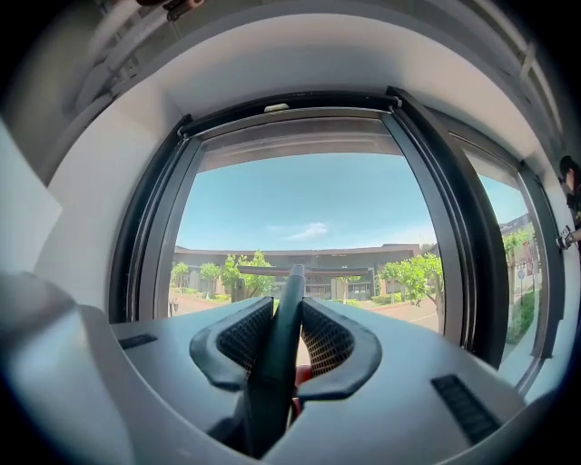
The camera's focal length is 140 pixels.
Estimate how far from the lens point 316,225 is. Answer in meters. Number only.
0.314

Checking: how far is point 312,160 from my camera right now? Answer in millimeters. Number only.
379

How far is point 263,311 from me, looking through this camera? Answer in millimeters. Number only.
88

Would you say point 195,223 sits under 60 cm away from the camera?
Yep.

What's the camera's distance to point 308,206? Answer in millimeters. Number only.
333

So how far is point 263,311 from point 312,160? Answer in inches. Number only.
15.9

